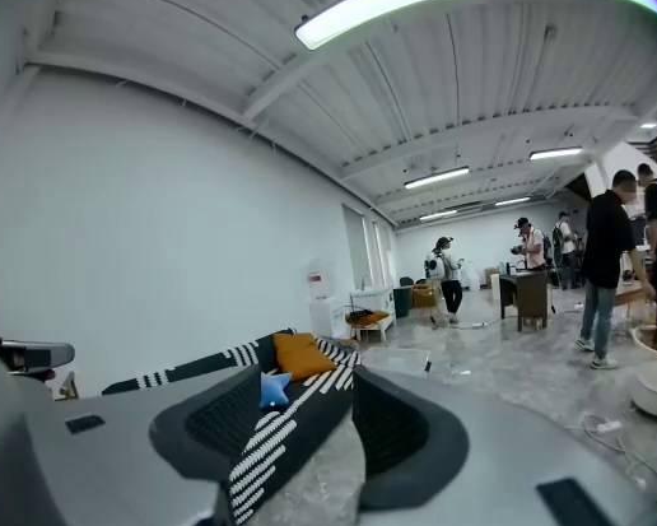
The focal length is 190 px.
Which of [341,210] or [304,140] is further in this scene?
[341,210]

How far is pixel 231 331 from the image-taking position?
124.8cm

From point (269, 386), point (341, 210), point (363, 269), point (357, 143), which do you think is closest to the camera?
point (269, 386)

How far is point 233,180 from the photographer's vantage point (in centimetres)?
148.5

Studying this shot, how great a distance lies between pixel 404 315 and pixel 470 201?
3.790m

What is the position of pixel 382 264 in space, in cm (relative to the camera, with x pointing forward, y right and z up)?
(480.7, 137.0, -2.6)

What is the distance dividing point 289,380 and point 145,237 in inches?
49.68

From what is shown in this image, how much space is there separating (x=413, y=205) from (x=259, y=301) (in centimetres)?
501.5

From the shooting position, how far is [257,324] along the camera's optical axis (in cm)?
146.9

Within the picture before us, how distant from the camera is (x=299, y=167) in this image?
2.410m

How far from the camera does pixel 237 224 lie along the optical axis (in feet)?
4.799

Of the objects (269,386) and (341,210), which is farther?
(341,210)

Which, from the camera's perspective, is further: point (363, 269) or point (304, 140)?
point (363, 269)

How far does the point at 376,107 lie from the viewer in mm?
1822

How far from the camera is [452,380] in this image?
4.690 ft

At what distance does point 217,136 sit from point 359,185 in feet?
9.495

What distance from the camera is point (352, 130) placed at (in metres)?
2.180

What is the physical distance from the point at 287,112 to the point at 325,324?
2.286 metres

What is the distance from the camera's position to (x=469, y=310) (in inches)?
136.21

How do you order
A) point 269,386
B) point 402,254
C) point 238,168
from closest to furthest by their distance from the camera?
point 269,386 < point 238,168 < point 402,254

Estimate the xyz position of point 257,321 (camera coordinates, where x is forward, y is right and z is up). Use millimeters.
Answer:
(1473, -582, -485)

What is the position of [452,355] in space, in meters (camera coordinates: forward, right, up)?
(1.865, 1.433, -1.025)

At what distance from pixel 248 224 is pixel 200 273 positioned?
615 mm
